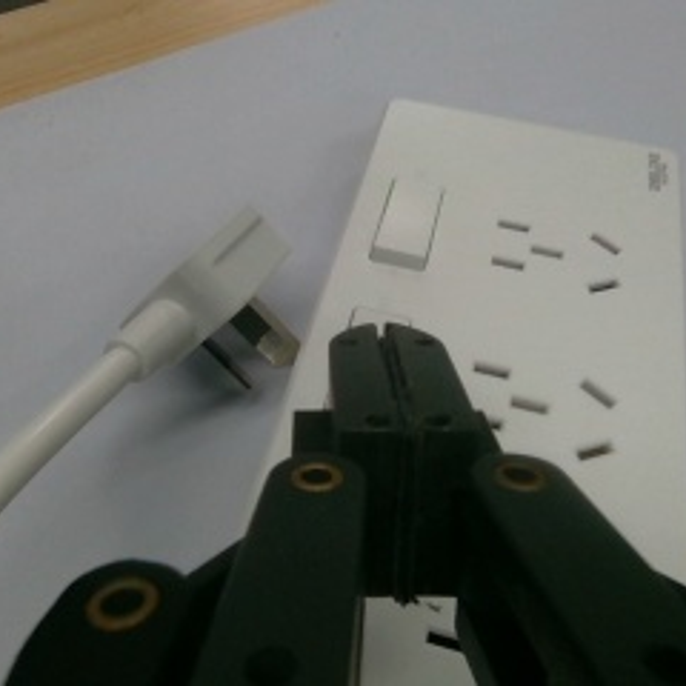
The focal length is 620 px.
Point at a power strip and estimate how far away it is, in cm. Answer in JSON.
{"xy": [507, 250], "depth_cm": 15.6}
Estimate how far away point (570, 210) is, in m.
0.163
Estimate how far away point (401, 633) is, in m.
0.109
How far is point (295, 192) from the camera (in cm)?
20.0
